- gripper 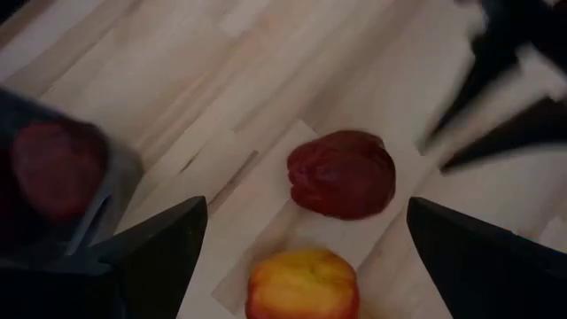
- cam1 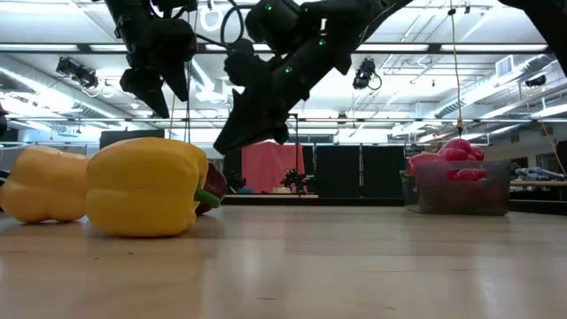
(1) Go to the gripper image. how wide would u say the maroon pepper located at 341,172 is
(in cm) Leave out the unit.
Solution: 8.1
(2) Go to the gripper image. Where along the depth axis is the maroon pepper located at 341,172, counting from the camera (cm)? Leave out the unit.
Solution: 20.9
